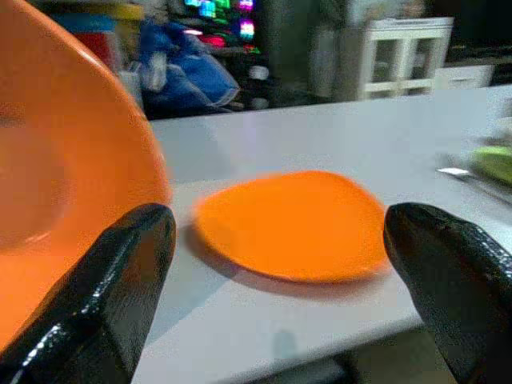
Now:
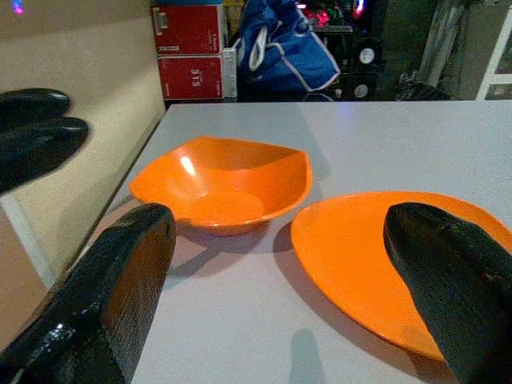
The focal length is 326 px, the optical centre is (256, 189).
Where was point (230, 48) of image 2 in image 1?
[132, 72]
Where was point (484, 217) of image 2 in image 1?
[359, 182]
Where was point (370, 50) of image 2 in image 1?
[265, 68]
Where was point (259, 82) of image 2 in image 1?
[164, 101]
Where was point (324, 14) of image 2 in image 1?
[219, 38]
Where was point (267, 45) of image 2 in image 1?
[168, 68]
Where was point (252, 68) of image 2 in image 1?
[156, 89]
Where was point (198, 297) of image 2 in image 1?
hidden
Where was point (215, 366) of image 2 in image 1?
hidden
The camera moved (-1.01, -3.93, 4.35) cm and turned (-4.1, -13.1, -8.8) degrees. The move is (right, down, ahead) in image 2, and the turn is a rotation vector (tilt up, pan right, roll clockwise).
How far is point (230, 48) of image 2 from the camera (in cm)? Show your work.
Match in image 1: (132, 72)
Lens distortion: small
With the camera's turn undone = (132, 72) rotated by (4.1, 13.1, 8.8) degrees = (229, 40)
Parallax in y = 40 - 48 = -8 px, too small to triangulate
Estimated depth ≈ 80.1 cm
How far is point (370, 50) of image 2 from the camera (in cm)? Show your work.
Match in image 1: (265, 68)
Lens distortion: small
With the camera's turn undone = (265, 68) rotated by (4.1, 13.1, 8.8) degrees = (365, 44)
Parallax in y = 44 - 50 = -6 px, too small to triangulate
Estimated depth ≈ 101.5 cm
